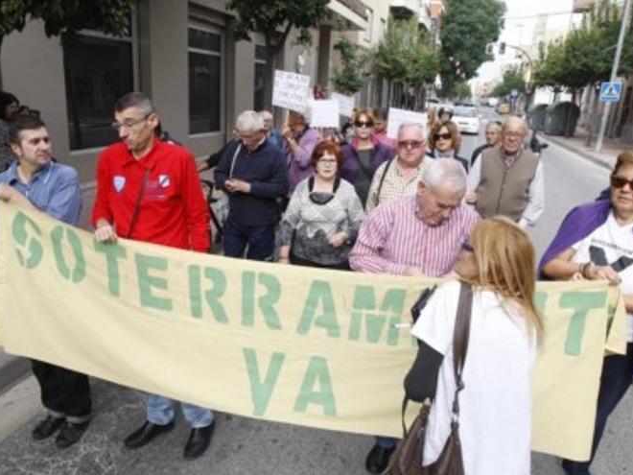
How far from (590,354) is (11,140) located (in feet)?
9.99

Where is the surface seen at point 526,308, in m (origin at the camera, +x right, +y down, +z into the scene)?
(0.68, 0.23, 1.81)

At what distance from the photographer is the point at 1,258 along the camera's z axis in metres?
2.93

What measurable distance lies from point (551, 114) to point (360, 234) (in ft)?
119

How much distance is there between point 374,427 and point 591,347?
107 centimetres

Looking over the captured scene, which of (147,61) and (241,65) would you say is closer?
(147,61)

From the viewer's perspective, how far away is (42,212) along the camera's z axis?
2870 millimetres

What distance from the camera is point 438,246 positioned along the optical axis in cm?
281

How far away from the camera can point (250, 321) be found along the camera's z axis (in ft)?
8.86

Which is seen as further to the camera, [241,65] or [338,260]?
[241,65]

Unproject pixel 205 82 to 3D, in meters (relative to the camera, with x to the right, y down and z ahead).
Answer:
(-2.61, -3.65, 12.72)

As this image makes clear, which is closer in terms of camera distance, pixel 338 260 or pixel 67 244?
pixel 67 244

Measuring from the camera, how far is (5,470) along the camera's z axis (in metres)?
2.83

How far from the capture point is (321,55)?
21855mm

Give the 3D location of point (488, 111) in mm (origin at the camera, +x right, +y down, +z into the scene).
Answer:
(19549, -14303, 62916)

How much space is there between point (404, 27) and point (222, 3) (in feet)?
64.4

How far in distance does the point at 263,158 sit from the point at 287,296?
82.0 inches

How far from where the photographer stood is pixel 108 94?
9.26m

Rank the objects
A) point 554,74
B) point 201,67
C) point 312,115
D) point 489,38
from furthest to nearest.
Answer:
point 489,38, point 554,74, point 201,67, point 312,115

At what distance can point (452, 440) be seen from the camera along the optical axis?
6.23 ft

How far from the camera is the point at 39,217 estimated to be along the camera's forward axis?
2.84 metres

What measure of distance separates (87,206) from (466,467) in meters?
7.16

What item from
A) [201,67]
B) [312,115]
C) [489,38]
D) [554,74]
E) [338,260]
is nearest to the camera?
[338,260]
